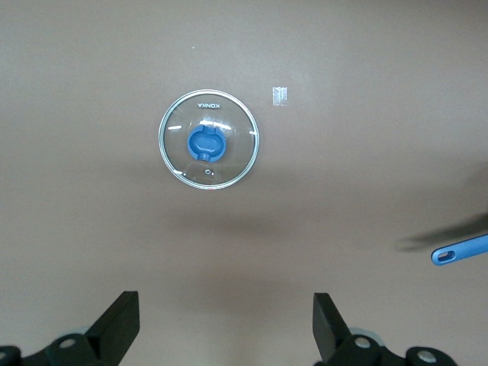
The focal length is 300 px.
Distance from the claw tips to the blue knob is estimated at 33cm.
